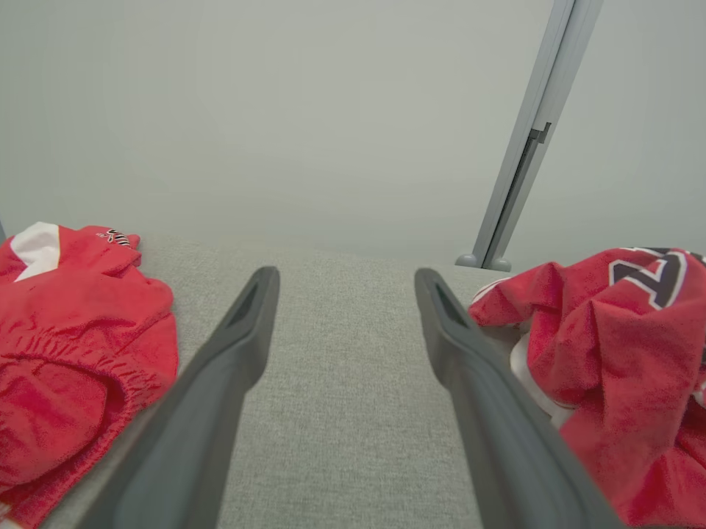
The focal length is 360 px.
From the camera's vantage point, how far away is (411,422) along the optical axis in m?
0.217

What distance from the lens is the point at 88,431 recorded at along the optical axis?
0.547 ft

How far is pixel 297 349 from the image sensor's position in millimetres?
258

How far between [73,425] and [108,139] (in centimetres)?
62.3

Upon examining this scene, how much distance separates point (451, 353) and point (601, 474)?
0.146m

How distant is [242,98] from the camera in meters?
0.583

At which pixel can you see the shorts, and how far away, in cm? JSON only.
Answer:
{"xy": [37, 353], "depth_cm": 17.5}

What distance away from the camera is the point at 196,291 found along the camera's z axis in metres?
0.309

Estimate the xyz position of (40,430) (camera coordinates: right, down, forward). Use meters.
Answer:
(-0.134, 0.072, 0.154)

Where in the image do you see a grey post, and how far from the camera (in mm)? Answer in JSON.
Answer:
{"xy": [521, 162], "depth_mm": 639}

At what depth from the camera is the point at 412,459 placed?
7.78 inches

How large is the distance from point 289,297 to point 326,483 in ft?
0.526

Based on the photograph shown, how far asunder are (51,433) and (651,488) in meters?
0.281

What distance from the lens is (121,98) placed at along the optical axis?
0.588 m

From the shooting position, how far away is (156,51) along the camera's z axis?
1.810 ft

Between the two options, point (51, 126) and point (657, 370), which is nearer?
point (657, 370)

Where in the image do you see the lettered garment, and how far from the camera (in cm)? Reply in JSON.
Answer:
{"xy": [646, 367], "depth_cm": 15.0}

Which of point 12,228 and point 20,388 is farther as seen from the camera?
point 12,228

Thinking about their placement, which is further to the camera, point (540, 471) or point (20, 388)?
point (20, 388)

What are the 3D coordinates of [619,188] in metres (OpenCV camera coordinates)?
(0.484, -0.138, 0.638)
